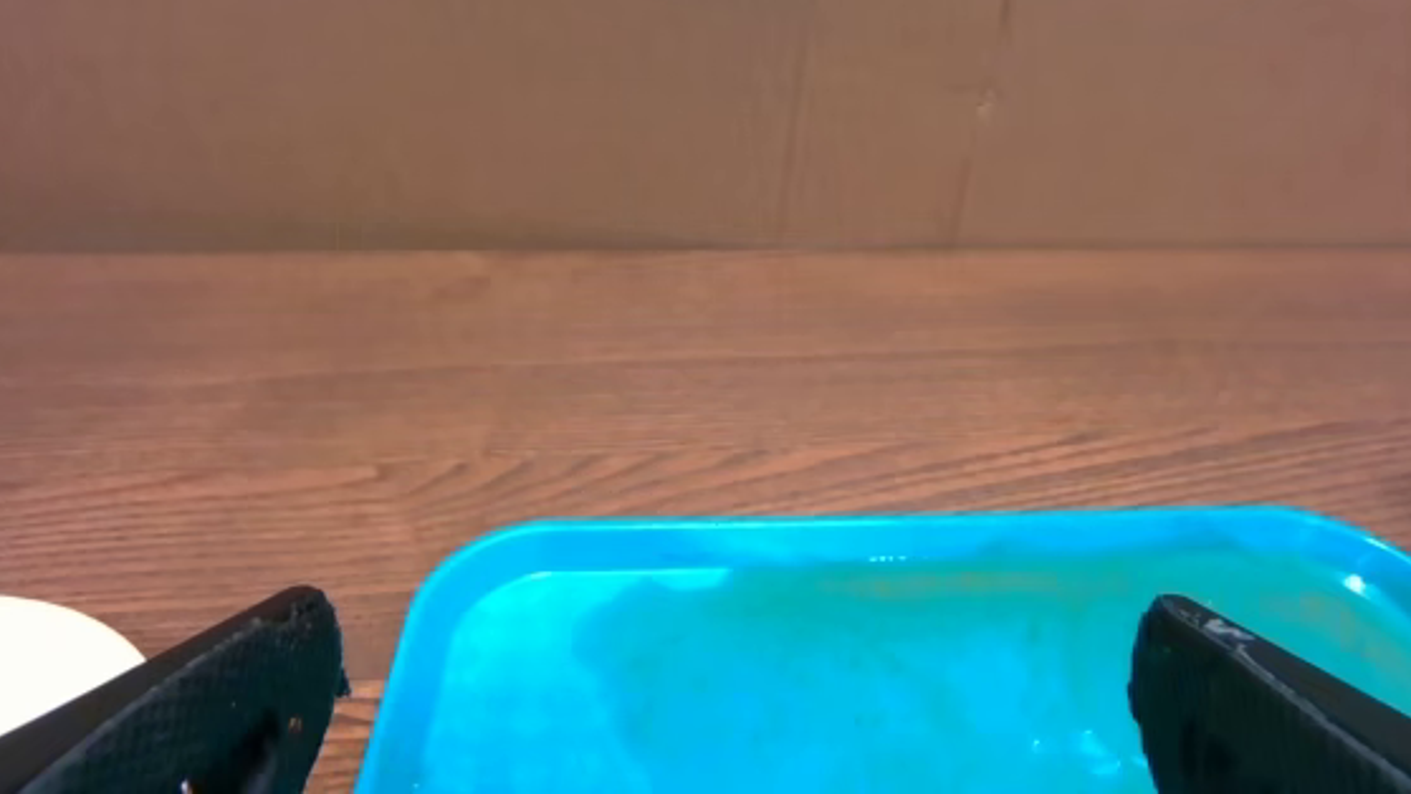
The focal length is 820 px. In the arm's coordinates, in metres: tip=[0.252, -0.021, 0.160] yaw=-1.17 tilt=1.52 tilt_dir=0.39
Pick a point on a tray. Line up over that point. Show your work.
Tray: pixel (866, 653)
Going straight down, the gripper lands: below the image
Gap right in the image ~ 0.063 m
Gap up in the image ~ 0.143 m
Image right, in the arm's axes = (cos(yaw), sin(yaw)) = (cos(-1.17), sin(-1.17)) = (0.390, -0.921)
Image up, in the arm's axes = (-sin(yaw), cos(yaw)) = (0.921, 0.390)
Move = gap right * image right + gap up * image up = 0.063 * (0.390, -0.921) + 0.143 * (0.921, 0.390) = (0.156, -0.002) m
New position = tip + move = (0.252, -0.021) + (0.156, -0.002) = (0.408, -0.023) m
Distance to move = sqrt(0.156**2 + (-0.002)**2) = 0.156 m
Lined up already (within 0.02 m)? 0.156 >= 0.02, so no
